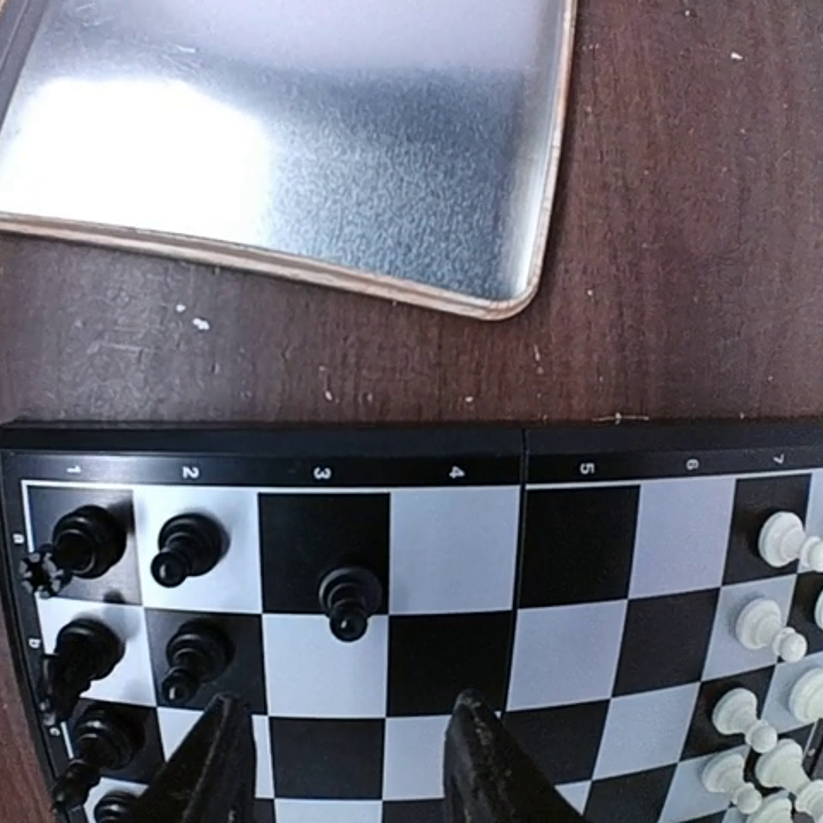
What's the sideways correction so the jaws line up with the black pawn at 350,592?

0.001 m right, more or less.

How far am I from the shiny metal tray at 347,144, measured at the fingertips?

Close to 0.134 m.

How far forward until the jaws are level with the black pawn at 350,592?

That'd be 0.038 m.

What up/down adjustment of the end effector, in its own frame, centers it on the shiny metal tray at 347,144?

You'd move 0.093 m up.

